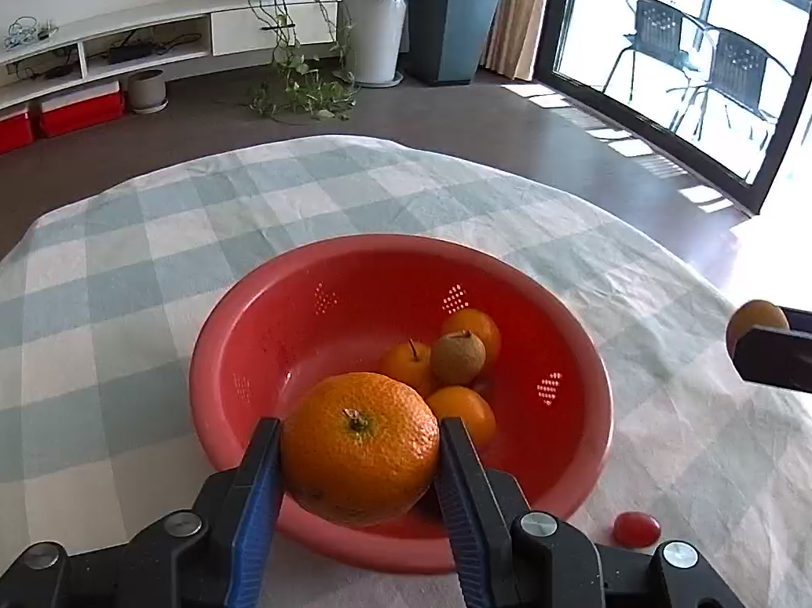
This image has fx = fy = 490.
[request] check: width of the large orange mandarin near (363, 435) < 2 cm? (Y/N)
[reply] N
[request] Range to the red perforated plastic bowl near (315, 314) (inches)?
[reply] Roughly 11.0 in from the viewpoint.
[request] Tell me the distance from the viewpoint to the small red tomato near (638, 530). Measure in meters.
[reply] Somewhere near 0.197 m.
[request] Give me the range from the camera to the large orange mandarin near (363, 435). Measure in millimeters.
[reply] Maybe 100 mm.
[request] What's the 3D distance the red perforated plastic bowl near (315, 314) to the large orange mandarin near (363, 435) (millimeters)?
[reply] 183 mm
